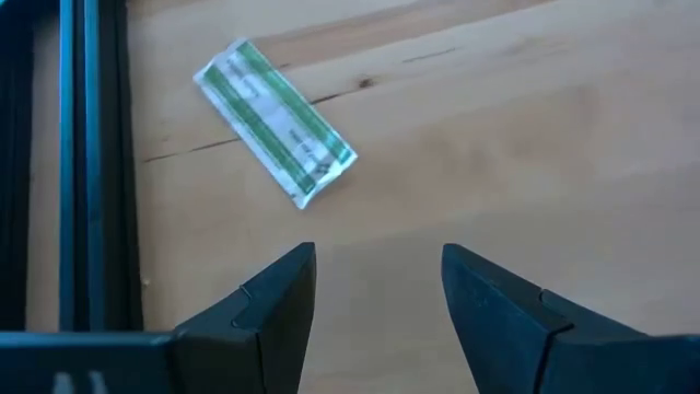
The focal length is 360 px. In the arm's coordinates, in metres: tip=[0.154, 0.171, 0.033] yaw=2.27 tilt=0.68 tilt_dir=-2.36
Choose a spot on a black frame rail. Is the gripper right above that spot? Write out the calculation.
Black frame rail: pixel (81, 164)
Where the gripper would land: (383, 276)
Offset right in the image ≈ -0.130 m
Offset up in the image ≈ 0.047 m
Image right, in the arm's axes = (cos(yaw), sin(yaw)) = (cos(2.27), sin(2.27)) = (-0.644, 0.765)
Image up, in the arm's axes = (-sin(yaw), cos(yaw)) = (-0.765, -0.644)
Move = offset right · image right + offset up · image up = -0.130 · (-0.644, 0.765) + 0.047 · (-0.765, -0.644) = (0.048, -0.130) m
New position = tip + move = (0.154, 0.171) + (0.048, -0.130) = (0.202, 0.041) m
Distance to move = √(0.048² + (-0.130)²) = 0.139 m
Lined up (within 0.02 m)? 0.139 ≥ 0.02, so no
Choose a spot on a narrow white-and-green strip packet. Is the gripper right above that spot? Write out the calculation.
Narrow white-and-green strip packet: pixel (277, 124)
Where the gripper would land: (383, 276)
Offset right in the image ≈ -0.047 m
Offset up in the image ≈ 0.070 m
Image right, in the arm's axes = (cos(yaw), sin(yaw)) = (cos(2.27), sin(2.27)) = (-0.644, 0.765)
Image up, in the arm's axes = (-sin(yaw), cos(yaw)) = (-0.765, -0.644)
Move = offset right · image right + offset up · image up = -0.047 · (-0.644, 0.765) + 0.070 · (-0.765, -0.644) = (-0.023, -0.081) m
New position = tip + move = (0.154, 0.171) + (-0.023, -0.081) = (0.131, 0.090) m
Distance to move = √((-0.023)² + (-0.081)²) = 0.084 m
Lined up (within 0.02 m)? 0.084 ≥ 0.02, so no
